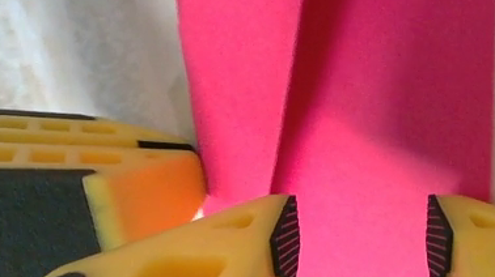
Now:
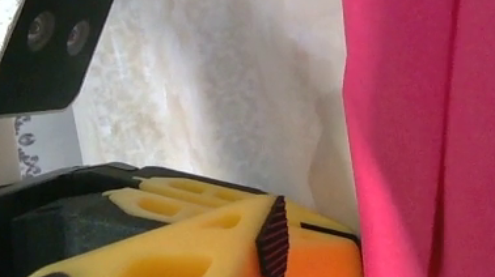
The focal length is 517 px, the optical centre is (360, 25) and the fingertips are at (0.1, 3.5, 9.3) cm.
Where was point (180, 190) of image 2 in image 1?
[1, 128]
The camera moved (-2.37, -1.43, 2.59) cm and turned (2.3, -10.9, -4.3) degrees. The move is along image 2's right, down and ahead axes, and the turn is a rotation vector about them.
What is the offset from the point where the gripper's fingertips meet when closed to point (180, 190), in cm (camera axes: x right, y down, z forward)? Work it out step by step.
Match in image 1: (1, 128)
Lens distortion: small
With the camera's turn undone = (1, 128) rotated by (-2.3, 10.9, 4.3) degrees = (123, 117)
Disparity in y = 117 − 190 = -73 px
Pixels from centre = 117 − 25 = 92 px
Depth = (focal length × move down − pixels from centre × move ahead) ÷ disparity = (517 × (-1.43) − 92 × 2.59) ÷ (-73) = (-739.31 − 238.28) ÷ (-73) = -977.59 ÷ (-73) = 13.4 cm
Right of the camera = (x − centre x) × depth ÷ focal length = (180 − 360) × 13.4 ÷ 517 = -4.7 cm
Down from the camera = (y − centre y) × depth ÷ focal length = (190 − 25) × 13.4 ÷ 517 = 4.3 cm
From the fingertips = (right, down, depth) − fingertips = (-4.7, 4.3, 13.4) − (0.1, 3.5, 9.3) = (-4.8, 0.8, 4.1) cm
Between the fingers? no
